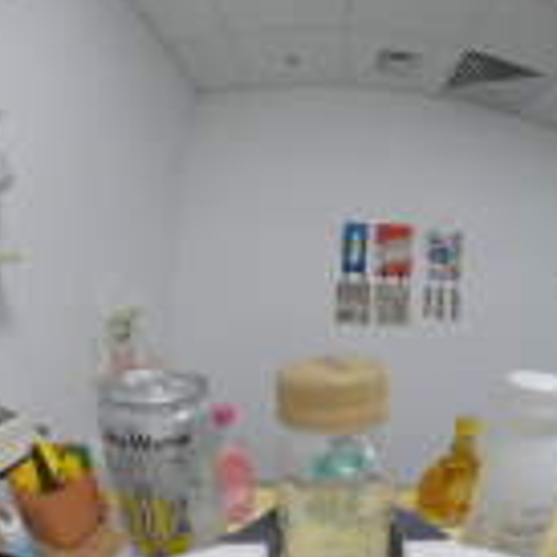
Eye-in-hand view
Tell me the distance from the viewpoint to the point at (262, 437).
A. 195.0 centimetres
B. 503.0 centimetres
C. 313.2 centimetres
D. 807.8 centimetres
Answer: A
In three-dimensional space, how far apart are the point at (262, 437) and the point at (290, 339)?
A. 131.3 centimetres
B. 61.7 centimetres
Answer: B
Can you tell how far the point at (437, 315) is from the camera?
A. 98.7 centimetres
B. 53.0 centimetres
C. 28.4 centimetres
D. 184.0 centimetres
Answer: D
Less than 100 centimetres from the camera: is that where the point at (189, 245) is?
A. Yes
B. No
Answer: B
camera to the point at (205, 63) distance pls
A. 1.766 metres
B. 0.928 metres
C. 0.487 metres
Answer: A
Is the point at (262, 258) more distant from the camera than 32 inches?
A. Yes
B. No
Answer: A
